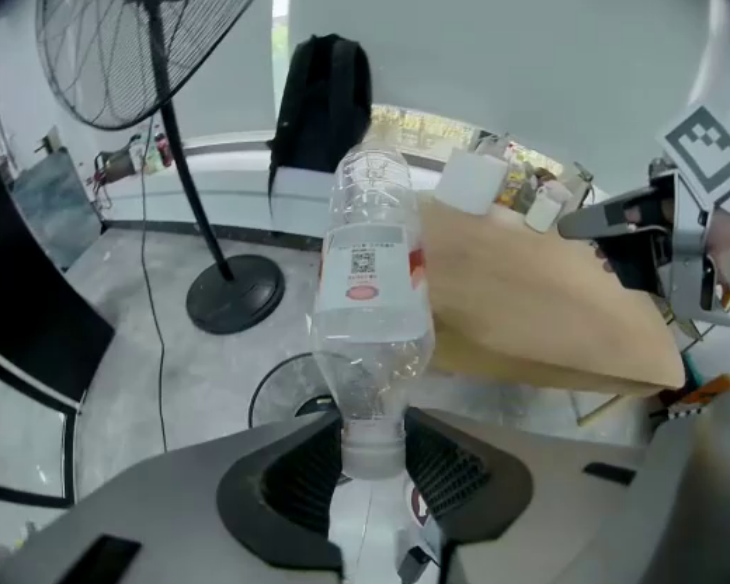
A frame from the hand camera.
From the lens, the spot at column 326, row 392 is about 569 millimeters away.
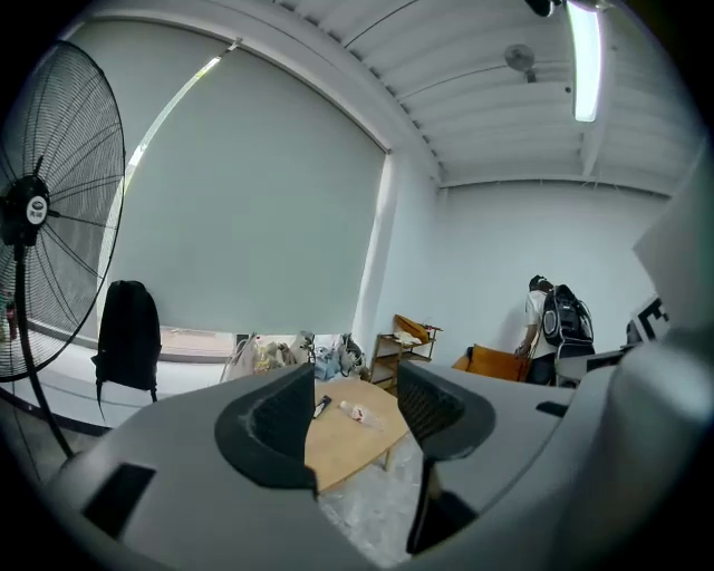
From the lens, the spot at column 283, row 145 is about 848 millimeters away.
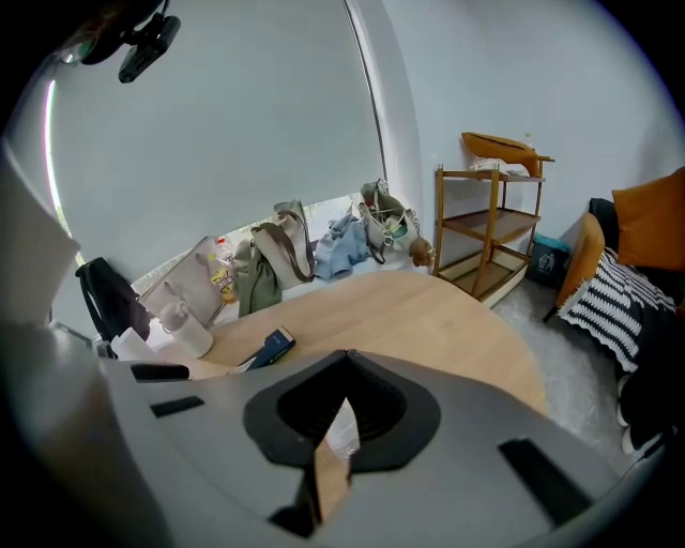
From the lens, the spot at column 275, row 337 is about 268 millimeters away.
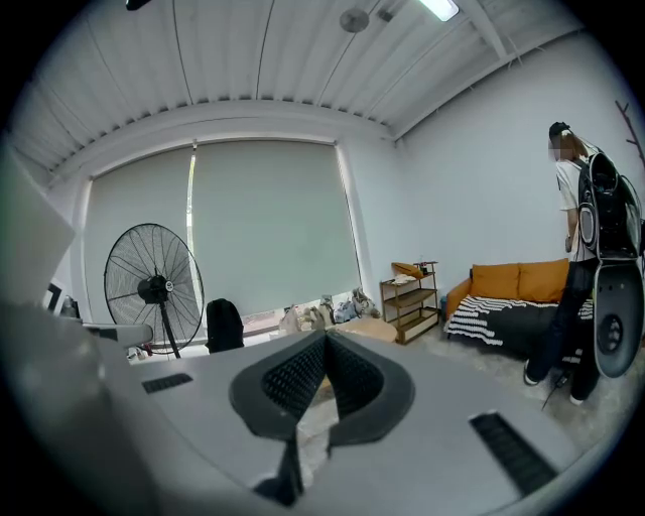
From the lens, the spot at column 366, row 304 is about 1474 millimeters away.
